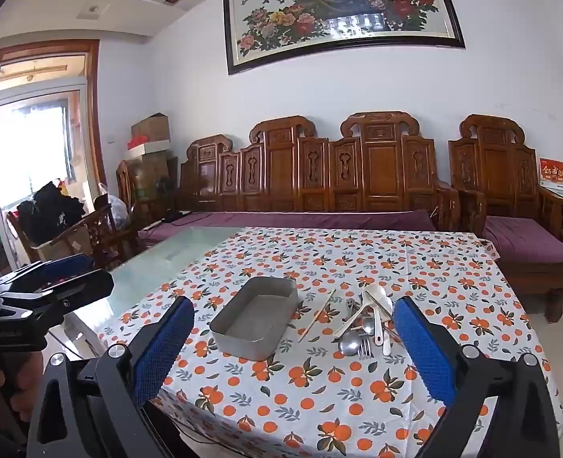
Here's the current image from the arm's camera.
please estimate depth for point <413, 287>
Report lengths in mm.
534
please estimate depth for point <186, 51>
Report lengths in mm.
1831
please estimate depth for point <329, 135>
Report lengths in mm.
1613
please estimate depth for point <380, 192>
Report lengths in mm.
1464
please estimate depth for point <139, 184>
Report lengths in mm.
1974
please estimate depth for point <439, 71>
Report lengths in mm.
1122
